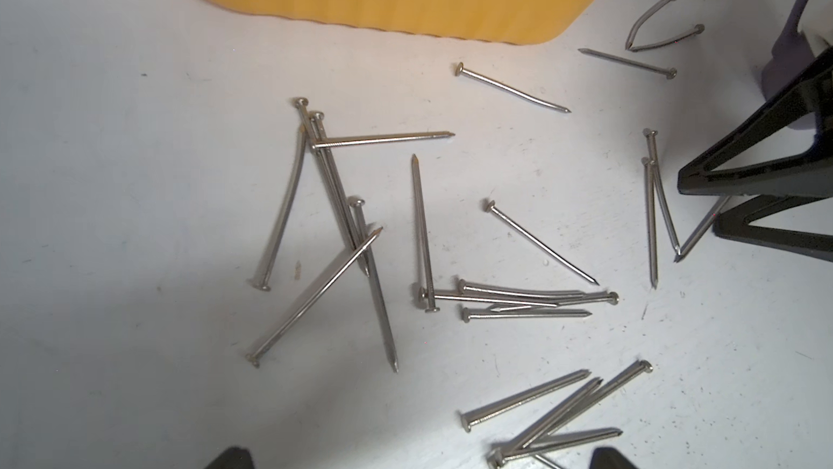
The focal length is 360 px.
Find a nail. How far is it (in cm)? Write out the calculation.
Pixel: (490, 205)
Edge pixels: (486, 203), (583, 278)
Span in pixels = sqrt((583 - 486)^2 + (278 - 203)^2) = 123 px
Physical span ≈ 6.7 cm
Distance = focal length * physical span / span in pixels = 360 * 6.7 / 123 = 19.6 cm
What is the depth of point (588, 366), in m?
0.189
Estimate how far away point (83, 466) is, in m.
0.124
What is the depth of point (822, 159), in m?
0.154
